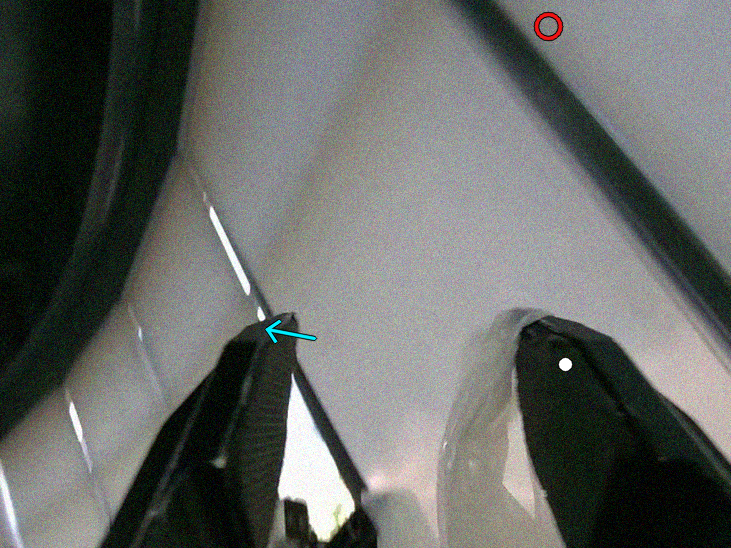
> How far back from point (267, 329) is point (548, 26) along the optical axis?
approximately 0.701 metres
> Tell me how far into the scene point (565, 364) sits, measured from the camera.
approximately 0.079 metres
